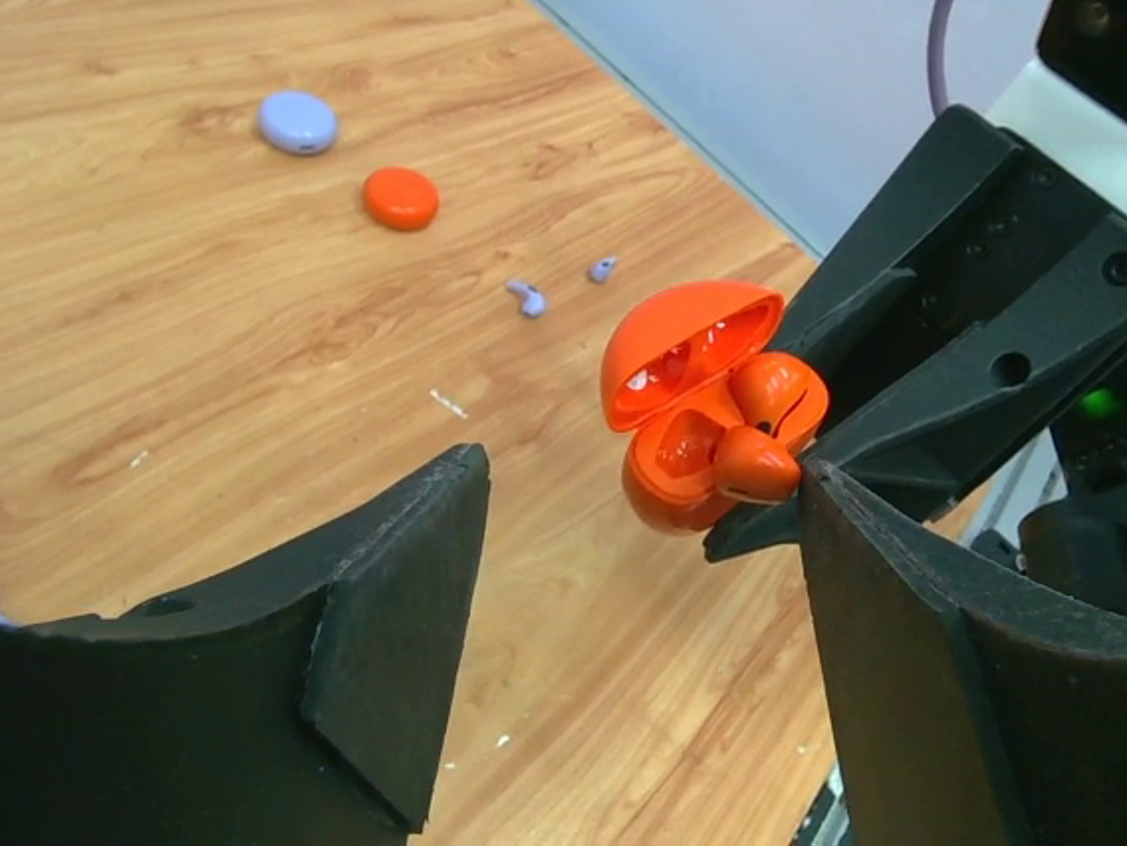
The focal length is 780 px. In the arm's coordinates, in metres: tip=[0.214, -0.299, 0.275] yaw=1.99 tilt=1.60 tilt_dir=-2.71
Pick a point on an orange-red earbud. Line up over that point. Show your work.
Orange-red earbud: at (754, 467)
Where the gripper would land: (634, 477)
Gap right in the image ~ 0.019 m
Gap up in the image ~ -0.002 m
Image right, in the arm's axes = (cos(yaw), sin(yaw)) = (cos(1.99), sin(1.99)) = (-0.407, 0.913)
Image up, in the arm's axes = (-sin(yaw), cos(yaw)) = (-0.913, -0.407)
Move = gap right * image right + gap up * image up = 0.019 * (-0.407, 0.913) + (-0.002) * (-0.913, -0.407) = (-0.006, 0.018) m
New position = tip + move = (0.214, -0.299) + (-0.006, 0.018) = (0.208, -0.281) m
Length of the move = sqrt((-0.006)**2 + 0.018**2) = 0.019 m
Already lined up (within 0.02 m)? 0.019 < 0.02, so yes
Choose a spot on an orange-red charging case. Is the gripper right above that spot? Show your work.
Orange-red charging case: at (671, 358)
Where the gripper would land: (634, 477)
Gap right in the image ~ 0.002 m
Gap up in the image ~ 0.021 m
Image right, in the arm's axes = (cos(yaw), sin(yaw)) = (cos(1.99), sin(1.99)) = (-0.407, 0.913)
Image up, in the arm's axes = (-sin(yaw), cos(yaw)) = (-0.913, -0.407)
Move = gap right * image right + gap up * image up = 0.002 * (-0.407, 0.913) + 0.021 * (-0.913, -0.407) = (-0.020, -0.007) m
New position = tip + move = (0.214, -0.299) + (-0.020, -0.007) = (0.194, -0.306) m
Length of the move = sqrt((-0.020)**2 + (-0.007)**2) = 0.021 m
Lined up (within 0.02 m)? 0.021 >= 0.02, so no
